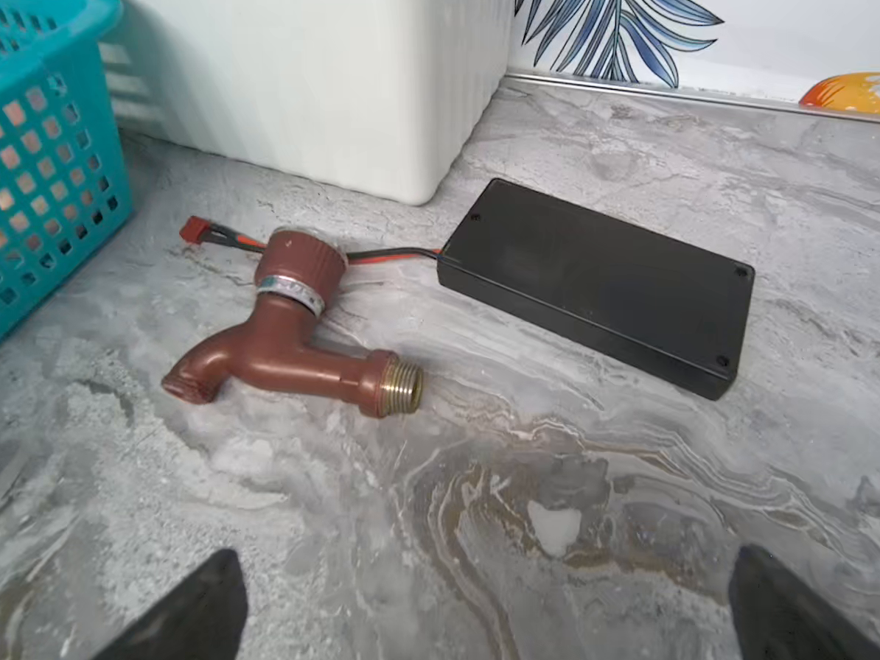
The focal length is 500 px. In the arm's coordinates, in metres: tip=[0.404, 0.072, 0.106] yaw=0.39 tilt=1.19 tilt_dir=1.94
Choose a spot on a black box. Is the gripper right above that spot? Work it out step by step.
Black box: pixel (650, 299)
Where the gripper would land: (482, 657)
Offset right in the image ≈ 0.076 m
Offset up in the image ≈ 0.129 m
Image right, in the arm's axes = (cos(yaw), sin(yaw)) = (cos(0.39), sin(0.39)) = (0.925, 0.380)
Image up, in the arm's axes = (-sin(yaw), cos(yaw)) = (-0.380, 0.925)
Move = offset right · image right + offset up · image up = 0.076 · (0.925, 0.380) + 0.129 · (-0.380, 0.925) = (0.021, 0.148) m
Goal = tip + move = (0.404, 0.072) + (0.021, 0.148) = (0.425, 0.220) m
Length of the move = √(0.021² + 0.148²) = 0.149 m
Lined up (within 0.02 m)? 0.149 ≥ 0.02, so no
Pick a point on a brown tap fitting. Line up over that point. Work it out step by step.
Brown tap fitting: pixel (262, 351)
Where the gripper would land: (482, 657)
Offset right in the image ≈ -0.097 m
Offset up in the image ≈ 0.098 m
Image right, in the arm's axes = (cos(yaw), sin(yaw)) = (cos(0.39), sin(0.39)) = (0.925, 0.380)
Image up, in the arm's axes = (-sin(yaw), cos(yaw)) = (-0.380, 0.925)
Move = offset right · image right + offset up · image up = -0.097 · (0.925, 0.380) + 0.098 · (-0.380, 0.925) = (-0.127, 0.054) m
Goal = tip + move = (0.404, 0.072) + (-0.127, 0.054) = (0.277, 0.126) m
Length of the move = √((-0.127)² + 0.054²) = 0.138 m
Already lined up (within 0.02 m)? 0.138 ≥ 0.02, so no
